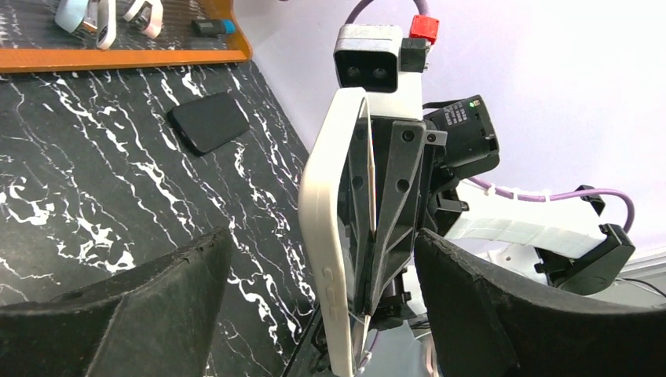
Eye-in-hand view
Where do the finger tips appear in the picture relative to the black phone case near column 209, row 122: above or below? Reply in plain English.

The finger tips appear below the black phone case near column 209, row 122 in the picture.

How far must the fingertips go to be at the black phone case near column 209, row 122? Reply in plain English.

From the fingertips, the distance to the black phone case near column 209, row 122 comes to 0.426 m.

